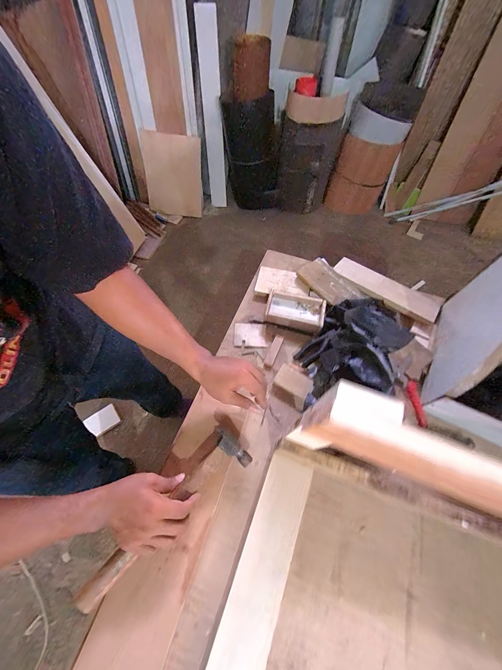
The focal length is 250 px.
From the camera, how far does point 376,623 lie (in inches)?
15.35

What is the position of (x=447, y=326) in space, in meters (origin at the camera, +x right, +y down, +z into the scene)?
(0.449, -0.020, 0.566)

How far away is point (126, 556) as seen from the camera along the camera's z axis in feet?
1.195

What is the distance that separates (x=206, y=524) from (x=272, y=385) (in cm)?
28.2

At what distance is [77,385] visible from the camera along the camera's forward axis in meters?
0.499

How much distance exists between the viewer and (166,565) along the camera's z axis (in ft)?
1.317

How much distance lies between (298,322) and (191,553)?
1.605 ft

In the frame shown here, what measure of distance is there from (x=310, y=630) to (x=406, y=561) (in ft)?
0.626

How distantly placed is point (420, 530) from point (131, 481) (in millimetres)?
501

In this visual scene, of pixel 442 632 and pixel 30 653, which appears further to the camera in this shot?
pixel 30 653

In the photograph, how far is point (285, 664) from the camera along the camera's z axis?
1.205 feet

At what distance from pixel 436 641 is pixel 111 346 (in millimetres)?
755

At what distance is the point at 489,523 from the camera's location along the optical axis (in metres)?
0.369

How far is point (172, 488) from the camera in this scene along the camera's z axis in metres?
0.415

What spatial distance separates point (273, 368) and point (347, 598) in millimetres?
406

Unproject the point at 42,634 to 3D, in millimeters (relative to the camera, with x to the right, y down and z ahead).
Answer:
(-713, 1023, 843)

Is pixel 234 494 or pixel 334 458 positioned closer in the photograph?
pixel 334 458

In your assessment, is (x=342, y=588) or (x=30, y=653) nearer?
(x=342, y=588)

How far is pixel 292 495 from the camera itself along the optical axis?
465 millimetres

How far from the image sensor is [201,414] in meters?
0.514

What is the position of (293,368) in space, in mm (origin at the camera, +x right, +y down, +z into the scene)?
(98, 78, 575)
